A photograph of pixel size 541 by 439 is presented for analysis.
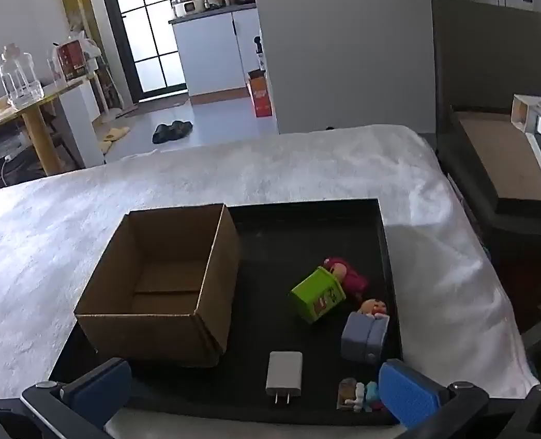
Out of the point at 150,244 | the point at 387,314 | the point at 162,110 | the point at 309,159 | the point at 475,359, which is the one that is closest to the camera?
the point at 475,359

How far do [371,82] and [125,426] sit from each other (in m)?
1.67

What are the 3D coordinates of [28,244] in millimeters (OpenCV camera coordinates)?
(-514, 39, 707)

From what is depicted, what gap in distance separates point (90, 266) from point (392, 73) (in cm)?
152.6

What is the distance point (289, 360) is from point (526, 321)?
59.6cm

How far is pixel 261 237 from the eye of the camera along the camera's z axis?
0.57 m

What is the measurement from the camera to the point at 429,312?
1.329ft

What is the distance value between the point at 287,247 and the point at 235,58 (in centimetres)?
249.9

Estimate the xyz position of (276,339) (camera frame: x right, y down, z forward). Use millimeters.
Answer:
(8, 134, 418)

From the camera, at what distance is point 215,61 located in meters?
2.73

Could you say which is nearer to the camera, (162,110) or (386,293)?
(386,293)

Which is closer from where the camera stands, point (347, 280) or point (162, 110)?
point (347, 280)

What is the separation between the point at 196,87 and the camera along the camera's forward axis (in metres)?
2.86

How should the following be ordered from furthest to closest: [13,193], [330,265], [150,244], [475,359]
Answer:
[13,193] > [150,244] > [330,265] > [475,359]

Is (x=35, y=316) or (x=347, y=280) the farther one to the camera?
(x=35, y=316)

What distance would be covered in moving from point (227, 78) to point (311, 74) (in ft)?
4.34

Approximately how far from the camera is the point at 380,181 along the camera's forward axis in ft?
2.20

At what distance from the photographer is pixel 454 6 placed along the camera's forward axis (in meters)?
0.77

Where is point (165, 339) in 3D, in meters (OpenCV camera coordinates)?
(-0.105, 0.117, 0.360)

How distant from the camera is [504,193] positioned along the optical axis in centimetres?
59.2

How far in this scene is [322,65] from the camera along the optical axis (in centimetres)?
162.6

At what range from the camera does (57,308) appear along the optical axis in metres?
0.51

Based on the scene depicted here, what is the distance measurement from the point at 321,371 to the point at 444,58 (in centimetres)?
80.6
